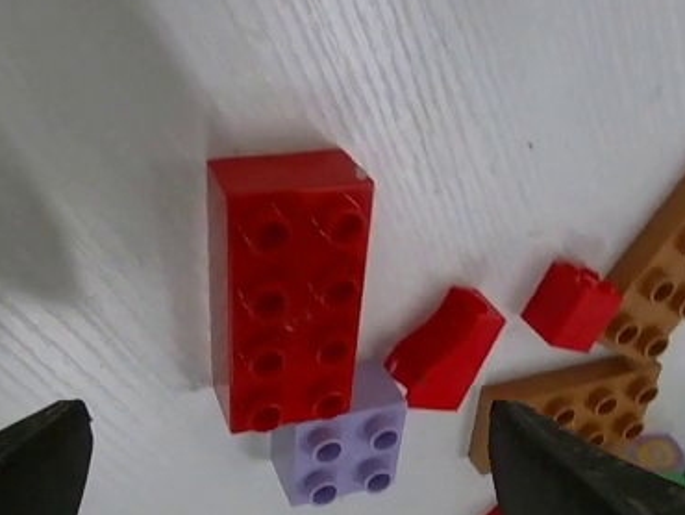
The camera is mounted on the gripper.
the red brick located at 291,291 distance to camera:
15.4 centimetres.
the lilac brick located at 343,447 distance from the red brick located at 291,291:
5.1 centimetres.
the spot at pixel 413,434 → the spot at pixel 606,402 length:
6.5 centimetres.
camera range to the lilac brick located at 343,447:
18.2 centimetres.
